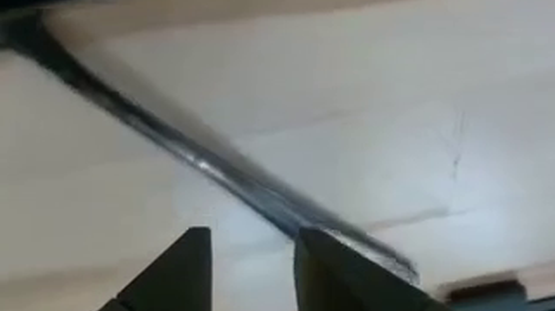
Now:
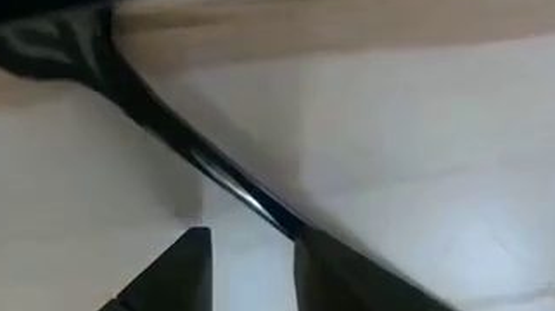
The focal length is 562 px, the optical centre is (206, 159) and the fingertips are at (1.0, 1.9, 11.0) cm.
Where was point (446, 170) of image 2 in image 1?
[336, 114]
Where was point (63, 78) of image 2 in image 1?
[3, 49]
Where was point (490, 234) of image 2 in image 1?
[378, 166]
